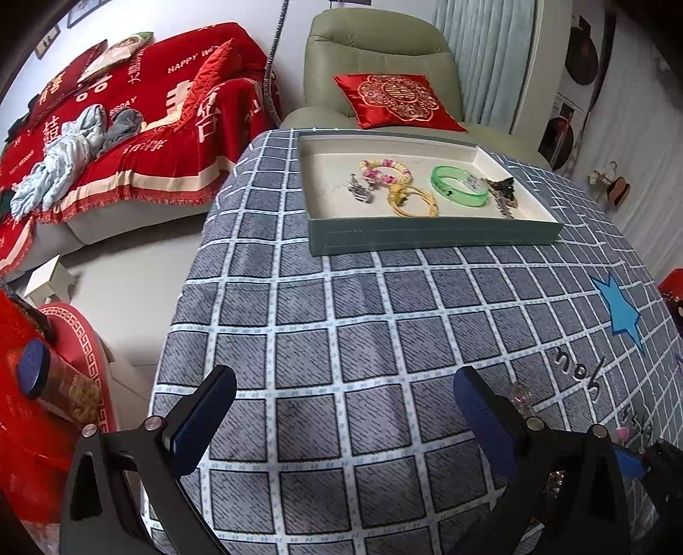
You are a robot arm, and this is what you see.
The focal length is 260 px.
the red cushion at column 397, row 100 depth estimate: 751 millimetres.
Distance (the red cushion at column 397, row 100, the grey-green jewelry tray at column 427, row 237): 849 millimetres.
which farther the dark hair clip at column 504, row 192 vs the grey-green jewelry tray at column 427, row 237: The dark hair clip.
range to the silver charm at column 361, row 190: 257 millimetres.
the spot at pixel column 274, row 389 distance to camera: 141 millimetres.
3D dist the dark hair clip at column 504, row 192 to the silver charm at column 361, row 190: 204 millimetres.
